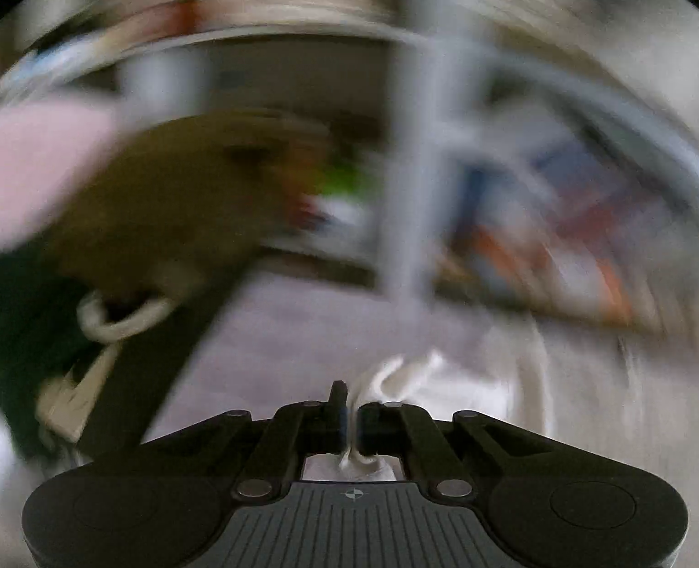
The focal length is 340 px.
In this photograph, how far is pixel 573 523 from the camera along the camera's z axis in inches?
1.59

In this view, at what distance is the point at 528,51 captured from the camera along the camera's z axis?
10.39 inches

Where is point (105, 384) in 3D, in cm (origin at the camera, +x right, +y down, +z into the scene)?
(-22.7, 8.8, 24.8)

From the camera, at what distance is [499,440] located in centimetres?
7.7

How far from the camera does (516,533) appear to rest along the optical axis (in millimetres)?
42

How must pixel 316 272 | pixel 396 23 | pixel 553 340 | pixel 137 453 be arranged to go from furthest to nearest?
pixel 316 272 > pixel 553 340 > pixel 396 23 > pixel 137 453

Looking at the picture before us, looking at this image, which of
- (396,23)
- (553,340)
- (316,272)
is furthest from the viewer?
(316,272)

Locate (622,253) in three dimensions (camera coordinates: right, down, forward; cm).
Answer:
(40.7, -5.3, 39.1)

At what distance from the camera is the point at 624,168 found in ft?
1.067

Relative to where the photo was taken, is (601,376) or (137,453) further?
(601,376)

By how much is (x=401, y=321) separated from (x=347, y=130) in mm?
310

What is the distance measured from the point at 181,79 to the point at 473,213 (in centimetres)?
50.9

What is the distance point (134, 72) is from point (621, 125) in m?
0.652

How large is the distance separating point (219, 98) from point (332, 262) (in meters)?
0.417

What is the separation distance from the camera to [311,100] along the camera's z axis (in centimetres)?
51.5

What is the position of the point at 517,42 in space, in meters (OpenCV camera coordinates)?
(0.166, -0.247, 0.250)

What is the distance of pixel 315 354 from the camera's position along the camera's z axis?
13.08 inches

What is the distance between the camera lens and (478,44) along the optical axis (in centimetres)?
26.7

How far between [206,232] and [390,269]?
20.8 cm

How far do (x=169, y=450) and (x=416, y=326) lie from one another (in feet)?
1.079

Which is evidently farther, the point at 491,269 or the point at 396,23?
the point at 491,269

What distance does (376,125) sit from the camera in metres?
0.479

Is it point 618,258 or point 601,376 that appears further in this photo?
point 618,258
